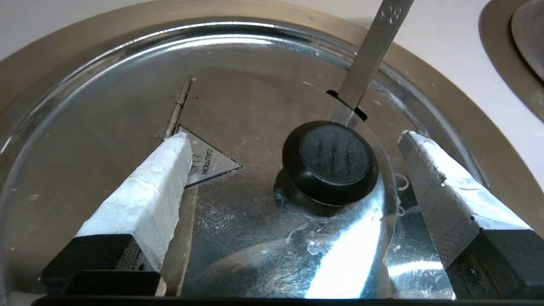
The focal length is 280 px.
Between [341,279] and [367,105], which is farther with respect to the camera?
[367,105]

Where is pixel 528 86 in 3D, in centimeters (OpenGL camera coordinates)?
(19.8, 5.5, -21.2)

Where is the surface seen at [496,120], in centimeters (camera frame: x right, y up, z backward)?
(15.4, 2.5, -18.8)

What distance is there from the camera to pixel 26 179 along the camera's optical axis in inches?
4.96

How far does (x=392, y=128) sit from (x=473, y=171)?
49mm

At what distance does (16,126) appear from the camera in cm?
13.4

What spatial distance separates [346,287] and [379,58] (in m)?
0.121

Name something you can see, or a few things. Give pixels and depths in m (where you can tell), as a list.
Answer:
- lid (238, 102): 0.169 m
- rod (369, 55): 0.157 m
- bronze ring (467, 119)
- black knob (331, 159): 0.125 m

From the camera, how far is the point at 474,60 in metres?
0.226

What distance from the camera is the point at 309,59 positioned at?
197 millimetres

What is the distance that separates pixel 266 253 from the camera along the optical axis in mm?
124

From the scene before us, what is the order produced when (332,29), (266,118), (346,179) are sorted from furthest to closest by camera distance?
(332,29), (266,118), (346,179)

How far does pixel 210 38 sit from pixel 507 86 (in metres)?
0.227

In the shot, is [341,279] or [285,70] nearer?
[341,279]

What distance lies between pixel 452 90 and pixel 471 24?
0.387ft

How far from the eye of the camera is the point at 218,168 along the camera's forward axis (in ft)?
0.468

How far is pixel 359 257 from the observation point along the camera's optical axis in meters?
0.128

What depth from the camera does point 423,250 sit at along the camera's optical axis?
0.133 meters
